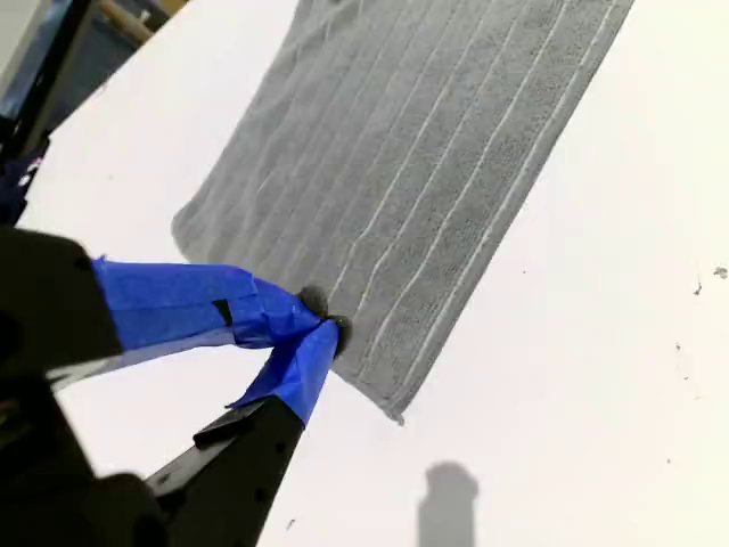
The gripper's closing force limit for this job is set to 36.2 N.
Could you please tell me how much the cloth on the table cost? Sorry, the photo can't show its price.
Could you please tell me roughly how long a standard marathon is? About 42.2 kilometres.
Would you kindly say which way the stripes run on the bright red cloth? The cloth is grey, not red; its stripes run diagonally.
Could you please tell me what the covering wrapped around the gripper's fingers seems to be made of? It looks like adhesive tape.
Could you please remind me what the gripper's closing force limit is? It is 36.2 N.
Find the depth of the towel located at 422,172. 26 cm
